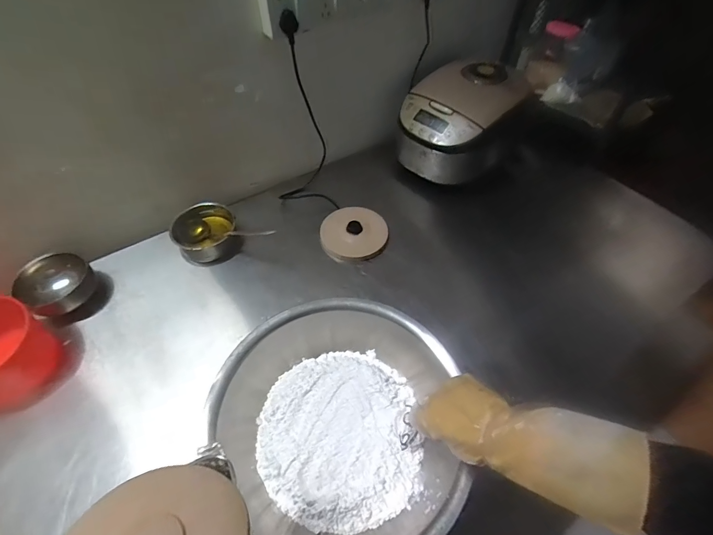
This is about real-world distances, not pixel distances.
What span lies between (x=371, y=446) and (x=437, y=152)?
0.65 metres

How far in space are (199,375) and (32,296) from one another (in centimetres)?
36.7

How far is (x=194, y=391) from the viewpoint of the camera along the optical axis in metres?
0.62

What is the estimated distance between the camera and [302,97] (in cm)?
77.8

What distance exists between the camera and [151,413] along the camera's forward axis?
606 mm

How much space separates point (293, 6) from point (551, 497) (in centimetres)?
83.5

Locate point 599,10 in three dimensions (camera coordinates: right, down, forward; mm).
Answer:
(769, -814, 1130)

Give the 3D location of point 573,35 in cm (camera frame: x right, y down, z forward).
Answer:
(63.2, -67.8, 104.3)

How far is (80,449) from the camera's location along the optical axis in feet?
1.89

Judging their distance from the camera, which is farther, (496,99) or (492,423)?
(496,99)

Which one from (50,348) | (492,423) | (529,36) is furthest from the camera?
(529,36)

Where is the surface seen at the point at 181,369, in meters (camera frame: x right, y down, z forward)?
(-0.320, 0.185, 0.652)

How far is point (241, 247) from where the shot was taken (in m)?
0.82

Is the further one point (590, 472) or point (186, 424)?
point (186, 424)

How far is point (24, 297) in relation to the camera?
673 mm

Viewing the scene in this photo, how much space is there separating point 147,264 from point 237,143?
13.78 inches

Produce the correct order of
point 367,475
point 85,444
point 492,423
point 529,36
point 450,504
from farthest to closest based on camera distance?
1. point 529,36
2. point 85,444
3. point 367,475
4. point 450,504
5. point 492,423

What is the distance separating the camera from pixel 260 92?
784 millimetres

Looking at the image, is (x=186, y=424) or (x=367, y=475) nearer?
(x=367, y=475)

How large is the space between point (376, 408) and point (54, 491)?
1.631 feet

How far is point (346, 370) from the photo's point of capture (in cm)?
61.4

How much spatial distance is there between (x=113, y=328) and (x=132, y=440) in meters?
0.23

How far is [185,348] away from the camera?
677mm
